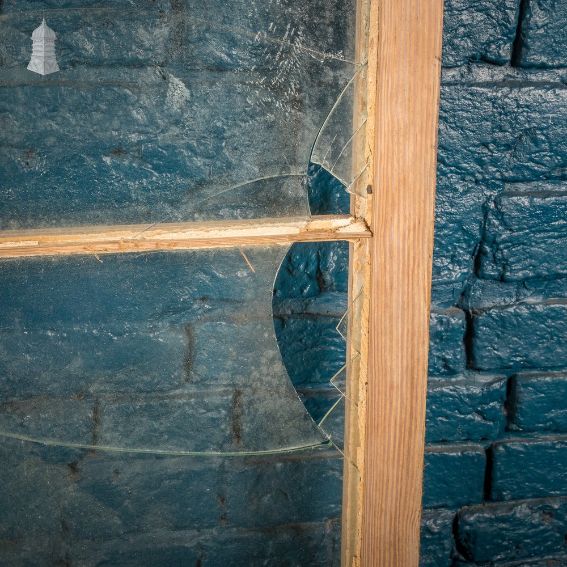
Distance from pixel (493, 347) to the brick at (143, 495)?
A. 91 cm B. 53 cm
B
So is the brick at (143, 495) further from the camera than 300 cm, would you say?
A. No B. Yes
A
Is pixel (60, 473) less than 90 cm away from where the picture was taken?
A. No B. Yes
A
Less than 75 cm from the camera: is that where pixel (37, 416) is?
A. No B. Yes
A
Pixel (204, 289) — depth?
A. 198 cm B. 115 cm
B
